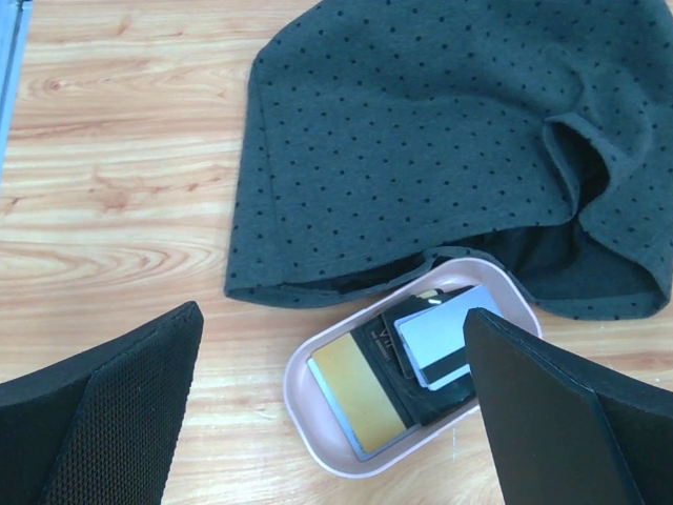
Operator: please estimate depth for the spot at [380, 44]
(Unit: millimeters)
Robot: The depth is 385 mm.
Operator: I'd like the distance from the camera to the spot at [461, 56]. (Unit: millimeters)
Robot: The camera is 375 mm from the spot at [461, 56].
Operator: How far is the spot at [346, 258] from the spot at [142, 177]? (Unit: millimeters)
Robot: Roughly 201 mm.
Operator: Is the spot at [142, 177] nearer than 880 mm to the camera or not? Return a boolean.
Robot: true
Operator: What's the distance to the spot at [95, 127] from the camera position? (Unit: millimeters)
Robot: Somewhere near 426 mm.
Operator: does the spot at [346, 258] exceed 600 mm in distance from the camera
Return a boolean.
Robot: false
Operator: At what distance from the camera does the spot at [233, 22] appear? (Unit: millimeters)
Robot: About 465 mm from the camera.
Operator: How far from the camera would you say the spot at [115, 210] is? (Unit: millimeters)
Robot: I'd say 401 mm.
